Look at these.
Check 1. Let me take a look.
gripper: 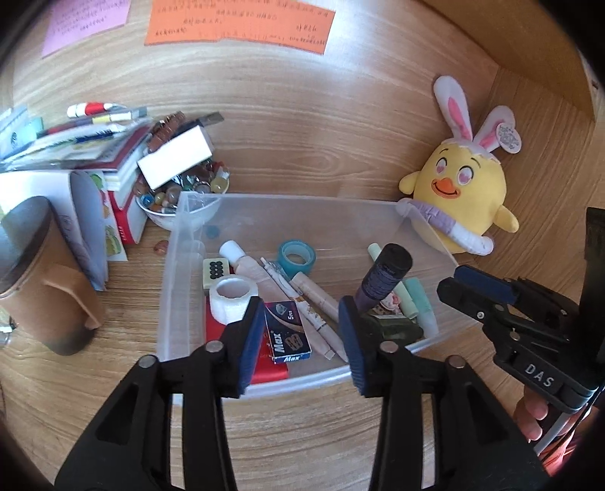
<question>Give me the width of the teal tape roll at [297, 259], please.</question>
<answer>4.2 centimeters</answer>
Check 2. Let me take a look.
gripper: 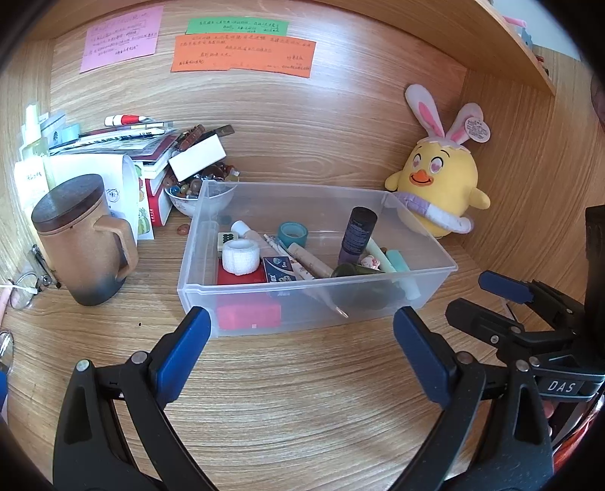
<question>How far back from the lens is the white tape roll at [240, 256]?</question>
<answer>21.2 centimeters</answer>
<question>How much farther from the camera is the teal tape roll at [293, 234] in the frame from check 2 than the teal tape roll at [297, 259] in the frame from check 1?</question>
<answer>6.2 centimeters</answer>
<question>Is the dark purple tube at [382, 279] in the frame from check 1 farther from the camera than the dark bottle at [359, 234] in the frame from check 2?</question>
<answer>No</answer>
